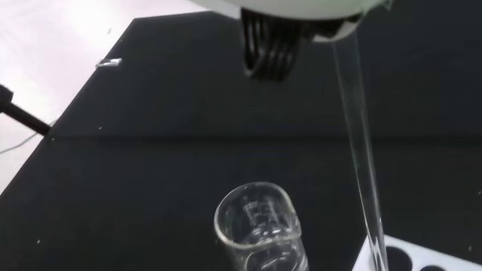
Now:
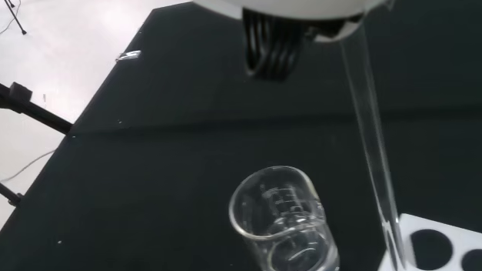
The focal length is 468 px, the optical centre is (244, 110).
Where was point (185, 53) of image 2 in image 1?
[167, 64]
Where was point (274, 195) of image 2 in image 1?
[253, 207]
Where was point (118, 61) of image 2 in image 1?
[98, 67]
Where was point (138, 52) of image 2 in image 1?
[119, 60]
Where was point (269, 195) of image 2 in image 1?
[249, 207]
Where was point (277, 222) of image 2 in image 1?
[254, 232]
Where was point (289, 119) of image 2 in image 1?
[266, 136]
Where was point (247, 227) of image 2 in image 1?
[229, 235]
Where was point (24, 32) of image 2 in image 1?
out of view
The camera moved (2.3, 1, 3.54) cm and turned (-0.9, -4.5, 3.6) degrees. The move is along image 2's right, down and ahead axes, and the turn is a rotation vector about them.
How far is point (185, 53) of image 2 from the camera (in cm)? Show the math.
Match in image 1: (167, 64)
Lens distortion: small
Without the rotation = (167, 64) rotated by (0.9, 4.5, -3.6) degrees = (201, 61)
Shift in x = 201 − 185 = 16 px
Pixels from centre = 201 − 244 = -43 px
Depth = (focal length × move right − pixels from centre × move ahead) / shift = (468 × 2.3 − (-43) × 3.54) / 16 = (1076.4 − (-152.22)) / 16 = 1228.62 / 16 = 76.8 cm
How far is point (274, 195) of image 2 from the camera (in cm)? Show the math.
Match in image 1: (253, 207)
Lens distortion: small
Without the rotation = (253, 207) rotated by (0.9, 4.5, -3.6) degrees = (296, 198)
Shift in x = 296 − 274 = 22 px
Pixels from centre = 296 − 244 = 52 px
Depth = (focal length × move right − pixels from centre × move ahead) / shift = (468 × 2.3 − 52 × 3.54) / 22 = (1076.4 − 184.08) / 22 = 892.32 / 22 = 40.6 cm
